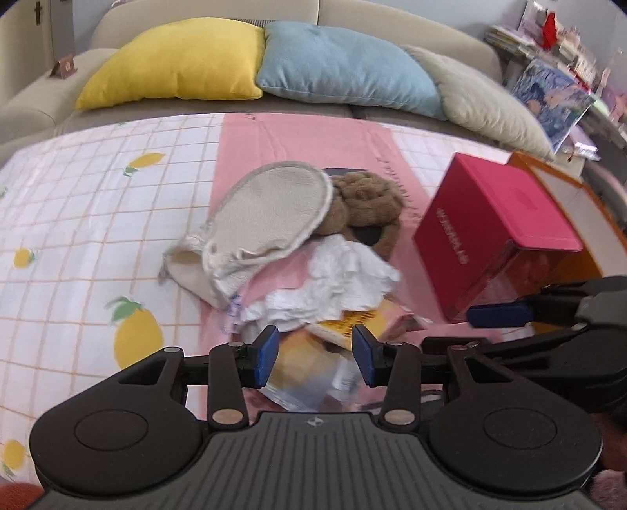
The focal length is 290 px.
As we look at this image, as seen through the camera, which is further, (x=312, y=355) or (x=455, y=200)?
(x=455, y=200)

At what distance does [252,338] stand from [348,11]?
51.08 inches

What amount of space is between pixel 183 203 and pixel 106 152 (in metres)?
0.220

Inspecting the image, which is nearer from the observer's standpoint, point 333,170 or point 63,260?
point 63,260

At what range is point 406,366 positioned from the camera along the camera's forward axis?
85 millimetres

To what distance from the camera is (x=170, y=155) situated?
0.368 m

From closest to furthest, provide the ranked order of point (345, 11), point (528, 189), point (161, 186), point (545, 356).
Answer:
point (545, 356), point (528, 189), point (161, 186), point (345, 11)

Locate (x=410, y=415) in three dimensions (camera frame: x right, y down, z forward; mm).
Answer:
(22, 36, 60)

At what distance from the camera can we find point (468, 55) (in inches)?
39.95

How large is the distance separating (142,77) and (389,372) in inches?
25.30

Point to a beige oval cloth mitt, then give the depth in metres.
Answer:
(270, 212), 0.255 metres

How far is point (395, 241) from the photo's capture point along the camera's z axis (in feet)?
0.962

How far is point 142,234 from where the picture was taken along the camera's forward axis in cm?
27.4

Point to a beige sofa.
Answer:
(211,8)

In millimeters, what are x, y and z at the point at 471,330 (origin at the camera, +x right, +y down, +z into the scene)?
(159, 69, 261)

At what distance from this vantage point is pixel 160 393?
0.064 meters

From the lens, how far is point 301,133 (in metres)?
0.443

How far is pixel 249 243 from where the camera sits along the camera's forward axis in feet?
0.763

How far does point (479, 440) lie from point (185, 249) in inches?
9.70
